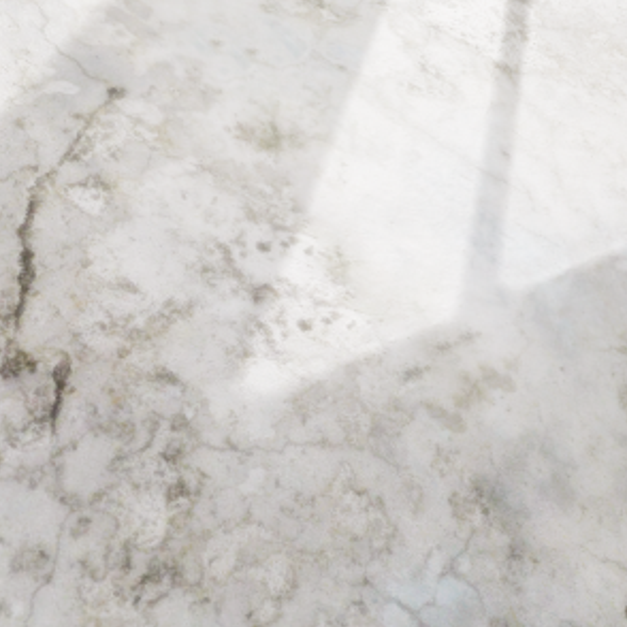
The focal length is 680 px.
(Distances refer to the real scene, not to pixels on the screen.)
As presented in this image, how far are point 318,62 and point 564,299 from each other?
1.30 metres

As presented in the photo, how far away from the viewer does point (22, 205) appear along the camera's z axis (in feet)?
6.21

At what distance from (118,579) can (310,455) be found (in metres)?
0.53

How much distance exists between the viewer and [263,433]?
177 centimetres

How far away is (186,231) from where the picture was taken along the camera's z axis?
202 cm

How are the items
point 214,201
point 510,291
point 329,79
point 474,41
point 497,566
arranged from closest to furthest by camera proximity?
point 497,566
point 214,201
point 510,291
point 329,79
point 474,41

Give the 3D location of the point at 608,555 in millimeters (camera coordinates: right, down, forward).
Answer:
(834, 675, 1902)

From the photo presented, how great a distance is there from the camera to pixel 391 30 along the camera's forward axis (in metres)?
2.92

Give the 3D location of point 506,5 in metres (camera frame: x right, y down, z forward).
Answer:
(1.00, -1.59, 3.39)

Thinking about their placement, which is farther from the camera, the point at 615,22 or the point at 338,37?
the point at 615,22

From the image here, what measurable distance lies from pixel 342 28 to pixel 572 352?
1.62 metres

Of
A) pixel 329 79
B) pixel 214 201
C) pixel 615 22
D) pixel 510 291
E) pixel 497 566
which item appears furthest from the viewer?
pixel 615 22

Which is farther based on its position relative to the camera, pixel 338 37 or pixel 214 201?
pixel 338 37

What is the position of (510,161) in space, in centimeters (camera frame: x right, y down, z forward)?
(81, -63, 271)

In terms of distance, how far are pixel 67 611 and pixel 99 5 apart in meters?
1.96

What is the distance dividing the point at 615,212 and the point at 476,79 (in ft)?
2.73

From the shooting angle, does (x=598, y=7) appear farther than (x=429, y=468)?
Yes

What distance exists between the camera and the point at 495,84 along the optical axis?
9.74ft

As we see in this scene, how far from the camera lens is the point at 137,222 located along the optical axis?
6.50 feet

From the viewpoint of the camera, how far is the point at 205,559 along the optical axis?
1.57 m

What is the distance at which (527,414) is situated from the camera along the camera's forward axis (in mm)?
2067

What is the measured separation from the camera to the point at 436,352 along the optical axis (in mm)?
2079

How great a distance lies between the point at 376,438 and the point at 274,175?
0.93m
